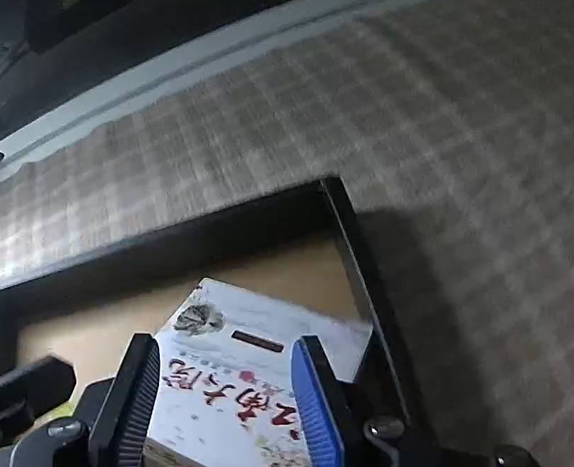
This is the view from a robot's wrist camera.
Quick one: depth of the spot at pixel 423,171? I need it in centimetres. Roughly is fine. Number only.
36
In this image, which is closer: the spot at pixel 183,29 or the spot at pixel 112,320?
spot at pixel 112,320
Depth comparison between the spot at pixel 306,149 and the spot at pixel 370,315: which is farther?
spot at pixel 306,149
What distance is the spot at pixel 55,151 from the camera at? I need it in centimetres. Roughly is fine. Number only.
48
